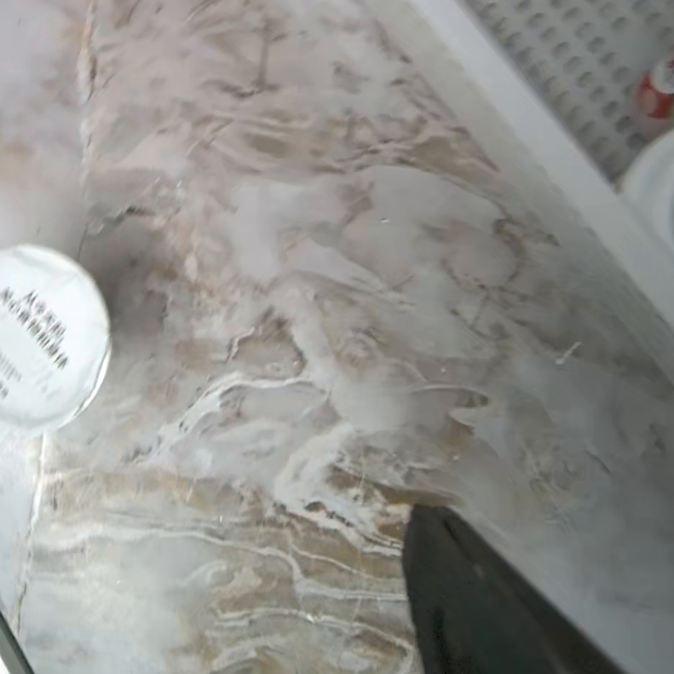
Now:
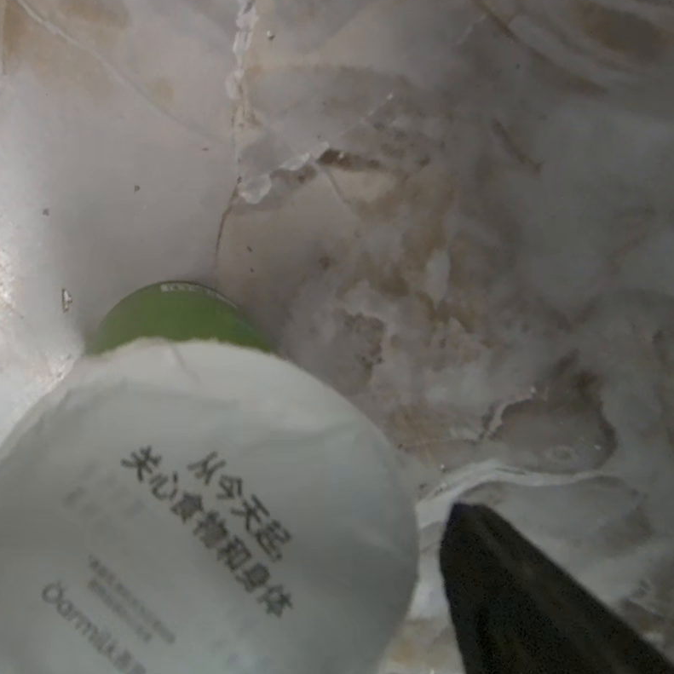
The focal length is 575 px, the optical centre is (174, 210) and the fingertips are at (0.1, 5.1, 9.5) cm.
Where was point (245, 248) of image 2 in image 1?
[92, 257]
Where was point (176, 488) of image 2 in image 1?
[19, 308]
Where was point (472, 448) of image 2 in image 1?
[223, 365]
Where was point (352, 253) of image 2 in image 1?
[147, 257]
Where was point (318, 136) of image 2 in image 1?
[124, 201]
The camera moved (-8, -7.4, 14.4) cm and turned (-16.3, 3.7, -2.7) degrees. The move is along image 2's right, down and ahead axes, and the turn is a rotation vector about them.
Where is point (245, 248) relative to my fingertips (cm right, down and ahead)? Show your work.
Match in image 1: (92, 257)
Lens distortion: small
With the camera's turn undone = (92, 257) rotated by (16.3, -3.7, 2.7) degrees = (53, 86)
Parallax in x = 53 - 245 = -192 px
Pixels from centre = 53 - 174 = -121 px
Depth = (focal length * move right - pixels from centre * move ahead) / parallax = (575 * (-8) - (-121) * 14.4) / (-192) = (-4600 - (-1742.4)) / (-192) = -2857.6 / (-192) = 14.9 cm
Right of the camera = (x - centre x) * depth / focal length = (245 - 174) * 14.9 / 575 = 1.8 cm
Down from the camera = (y - centre y) * depth / focal length = (248 - 210) * 14.9 / 575 = 1.0 cm
From the fingertips = (right, down, depth) - fingertips = (1.8, 1.0, 14.9) - (0.1, 5.1, 9.5) = (1.7, -4.1, 5.4) cm
Between the fingers? no
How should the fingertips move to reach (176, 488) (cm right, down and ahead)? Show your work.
Match in image 1: (19, 308)
Lens distortion: small
With the camera's turn undone = (19, 308) rotated by (16.3, -3.7, 2.7) degrees = (-21, 135)
Parallax in y = 135 - 488 = -353 px
Pixels from centre = 135 - 210 = -75 px
Depth = (focal length * move down - pixels from centre * move ahead) / parallax = (575 * (-7.4) - (-75) * 14.4) / (-353) = (-4255 - (-1080)) / (-353) = -3175 / (-353) = 9.0 cm
Right of the camera ~ 0.0 cm
Down from the camera ~ 4.1 cm
From the fingertips = (right, down, depth) - fingertips = (0.0, 4.1, 9.0) - (0.1, 5.1, 9.5) = (-0.1, -1.0, -0.5) cm
Between the fingers? maybe
